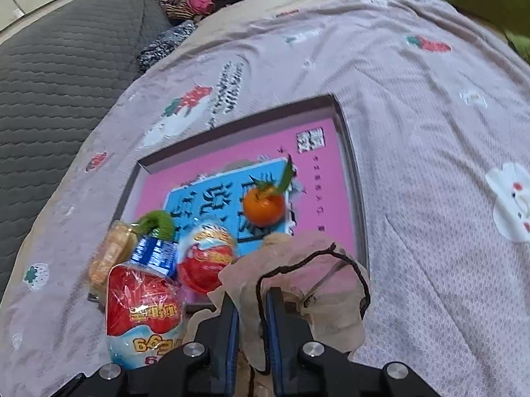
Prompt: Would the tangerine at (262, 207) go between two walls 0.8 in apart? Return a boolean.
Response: false

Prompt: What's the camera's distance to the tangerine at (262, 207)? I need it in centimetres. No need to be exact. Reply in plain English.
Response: Relative to the camera, the tangerine at (262, 207) sits at a depth of 23 cm.

